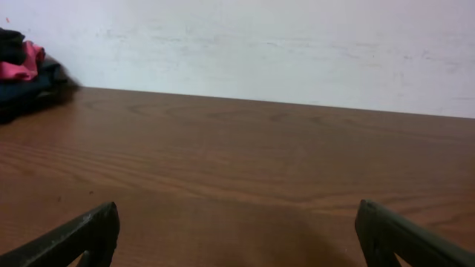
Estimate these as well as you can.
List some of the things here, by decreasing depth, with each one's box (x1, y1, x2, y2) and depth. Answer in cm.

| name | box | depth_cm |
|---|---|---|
| pink cloth | [0, 41, 45, 81] | 48.4 |
| dark folded cloth | [0, 60, 67, 123] | 47.1 |

